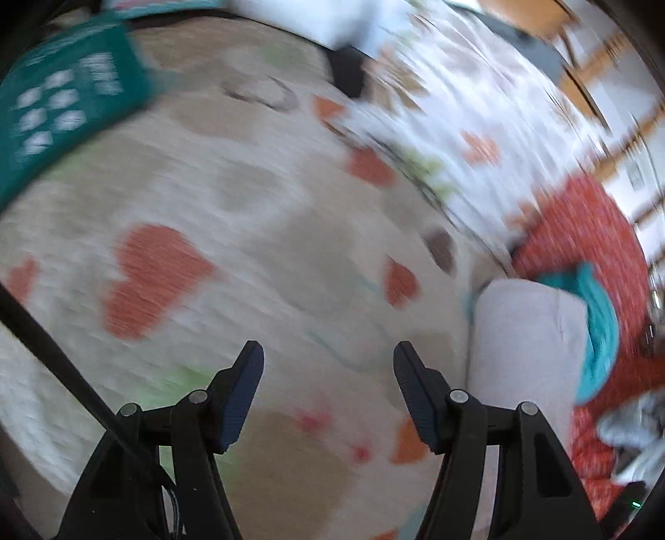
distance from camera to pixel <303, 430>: 15.1 cm
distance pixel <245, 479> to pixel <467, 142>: 47.2 cm
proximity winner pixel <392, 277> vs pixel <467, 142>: pixel <392, 277>
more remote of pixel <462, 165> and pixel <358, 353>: pixel <462, 165>
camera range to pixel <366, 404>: 18.6 cm
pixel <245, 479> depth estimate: 11.5 cm
